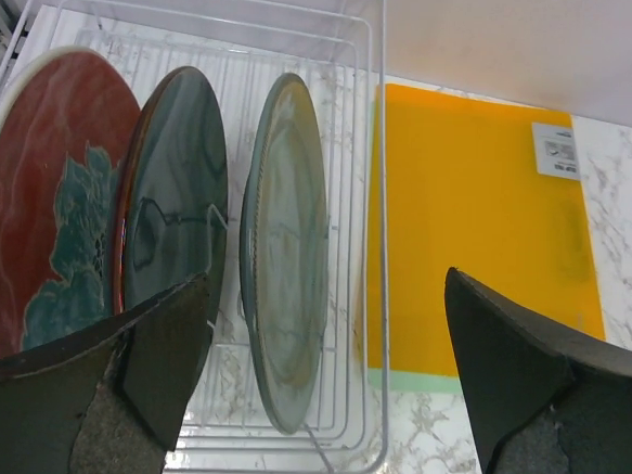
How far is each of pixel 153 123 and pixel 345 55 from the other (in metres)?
0.326

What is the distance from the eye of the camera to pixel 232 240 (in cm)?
39.9

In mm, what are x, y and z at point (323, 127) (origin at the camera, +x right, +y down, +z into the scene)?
(8, -118, 454)

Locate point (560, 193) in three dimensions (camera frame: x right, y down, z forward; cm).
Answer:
(26.7, -4.7, 44.9)

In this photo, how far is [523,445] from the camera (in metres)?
0.087

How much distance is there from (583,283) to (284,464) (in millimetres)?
331

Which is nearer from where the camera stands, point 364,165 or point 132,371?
point 132,371

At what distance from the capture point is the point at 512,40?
1.383ft

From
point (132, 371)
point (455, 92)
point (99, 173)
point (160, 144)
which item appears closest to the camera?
point (132, 371)

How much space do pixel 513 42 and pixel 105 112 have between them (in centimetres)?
38.9

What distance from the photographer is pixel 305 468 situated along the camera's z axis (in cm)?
34.7

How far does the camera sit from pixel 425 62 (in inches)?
18.27

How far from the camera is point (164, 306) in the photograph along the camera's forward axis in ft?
0.369

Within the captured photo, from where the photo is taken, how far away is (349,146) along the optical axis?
1.483ft

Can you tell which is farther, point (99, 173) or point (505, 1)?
point (505, 1)

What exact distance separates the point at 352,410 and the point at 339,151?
0.254 m

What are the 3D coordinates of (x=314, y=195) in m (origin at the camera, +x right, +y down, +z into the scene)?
(-0.001, -0.033, 0.342)

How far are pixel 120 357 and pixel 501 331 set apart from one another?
0.276ft

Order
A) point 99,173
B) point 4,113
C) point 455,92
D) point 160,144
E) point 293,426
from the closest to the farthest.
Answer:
point 4,113, point 160,144, point 293,426, point 99,173, point 455,92

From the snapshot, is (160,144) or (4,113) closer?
(4,113)

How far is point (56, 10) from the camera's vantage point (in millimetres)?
443

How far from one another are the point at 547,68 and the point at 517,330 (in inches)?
18.31

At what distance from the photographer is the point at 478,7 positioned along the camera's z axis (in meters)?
0.390
